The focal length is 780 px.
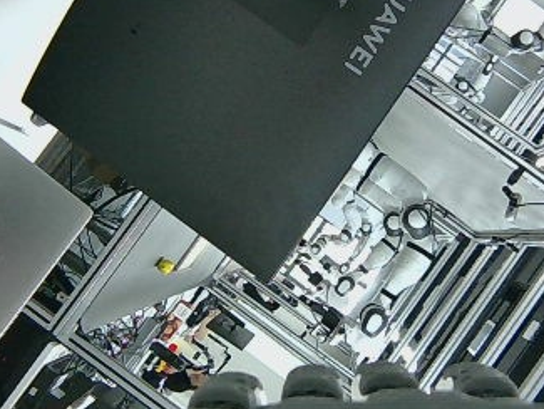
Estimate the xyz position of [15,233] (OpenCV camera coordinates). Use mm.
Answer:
(-276, 31, 859)

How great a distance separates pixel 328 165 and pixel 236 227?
10.7 cm

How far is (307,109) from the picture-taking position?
72.1 cm

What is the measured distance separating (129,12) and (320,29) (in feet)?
0.621

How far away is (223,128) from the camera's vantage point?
0.740 metres

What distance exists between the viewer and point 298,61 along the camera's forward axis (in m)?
0.718

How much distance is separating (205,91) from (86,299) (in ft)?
5.134

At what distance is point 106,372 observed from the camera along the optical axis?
7.370 ft

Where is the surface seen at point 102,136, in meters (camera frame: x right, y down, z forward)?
(-0.166, -0.067, 0.775)

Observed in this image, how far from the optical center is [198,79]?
0.742 metres

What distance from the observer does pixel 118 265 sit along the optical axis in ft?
7.254

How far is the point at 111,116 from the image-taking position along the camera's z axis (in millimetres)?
770

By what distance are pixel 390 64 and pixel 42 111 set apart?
1.161ft

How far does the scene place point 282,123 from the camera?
727mm

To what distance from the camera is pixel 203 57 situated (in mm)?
739

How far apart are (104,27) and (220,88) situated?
13.3cm

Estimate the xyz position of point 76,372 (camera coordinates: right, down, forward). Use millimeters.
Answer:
(-591, 509, 2412)
